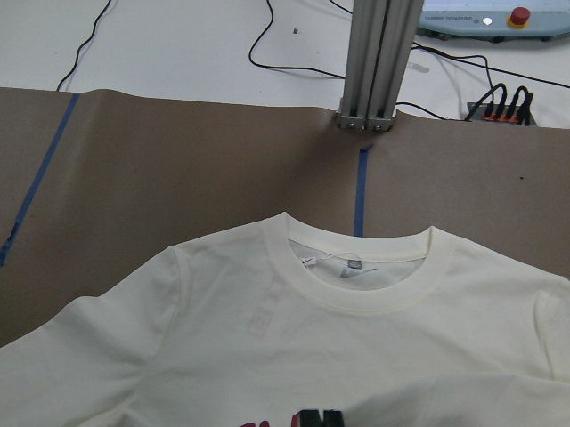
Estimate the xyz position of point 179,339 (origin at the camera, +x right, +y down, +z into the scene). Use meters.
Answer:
(-0.107, 0.128, 0.415)

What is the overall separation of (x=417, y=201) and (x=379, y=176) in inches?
2.06

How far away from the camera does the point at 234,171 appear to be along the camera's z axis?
0.505 metres

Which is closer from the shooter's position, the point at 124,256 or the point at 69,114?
the point at 124,256

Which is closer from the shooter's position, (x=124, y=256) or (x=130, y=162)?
(x=124, y=256)

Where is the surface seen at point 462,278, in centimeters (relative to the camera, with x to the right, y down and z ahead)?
(18.5, 7.0, 43.1)

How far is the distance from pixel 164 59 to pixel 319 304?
1.815ft

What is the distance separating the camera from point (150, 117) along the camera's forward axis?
0.548m

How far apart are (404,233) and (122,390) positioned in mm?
331

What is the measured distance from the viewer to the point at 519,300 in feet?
1.372

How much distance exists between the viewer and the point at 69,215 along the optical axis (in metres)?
0.486

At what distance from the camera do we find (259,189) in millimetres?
491

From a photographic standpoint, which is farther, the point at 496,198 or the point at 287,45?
the point at 287,45

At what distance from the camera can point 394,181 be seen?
489mm

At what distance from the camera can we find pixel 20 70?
751 millimetres

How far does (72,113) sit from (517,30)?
71.3 centimetres

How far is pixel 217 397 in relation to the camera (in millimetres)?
388

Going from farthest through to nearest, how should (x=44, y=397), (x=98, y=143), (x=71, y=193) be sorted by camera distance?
(x=98, y=143), (x=71, y=193), (x=44, y=397)

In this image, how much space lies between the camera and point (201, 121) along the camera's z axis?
541 mm

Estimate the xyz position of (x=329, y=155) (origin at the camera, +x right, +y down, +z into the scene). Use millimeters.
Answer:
(53, -71, 509)

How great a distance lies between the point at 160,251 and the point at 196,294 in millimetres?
68

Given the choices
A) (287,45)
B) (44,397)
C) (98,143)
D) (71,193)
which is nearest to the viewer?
(44,397)

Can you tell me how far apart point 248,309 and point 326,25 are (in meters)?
0.575
